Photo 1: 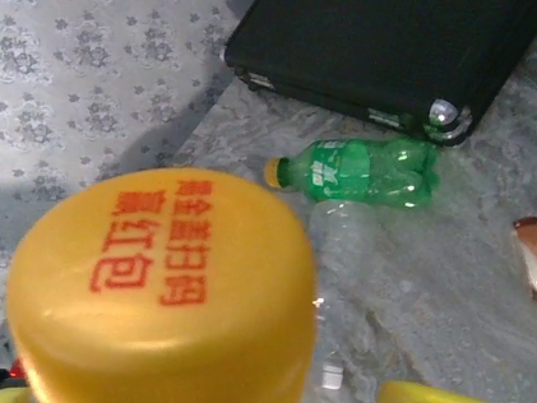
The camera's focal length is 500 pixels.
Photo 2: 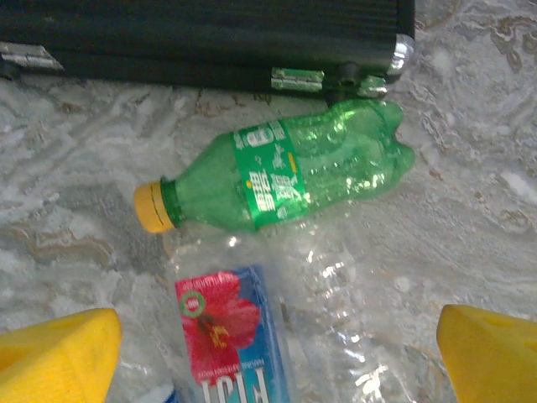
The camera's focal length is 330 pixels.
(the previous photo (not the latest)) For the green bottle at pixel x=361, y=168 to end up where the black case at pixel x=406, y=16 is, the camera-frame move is 48 millimetres right, 141 millimetres up and 20 millimetres forward.
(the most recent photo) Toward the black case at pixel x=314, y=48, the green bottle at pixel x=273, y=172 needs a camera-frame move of 23 millimetres right, 70 millimetres up and 11 millimetres forward.
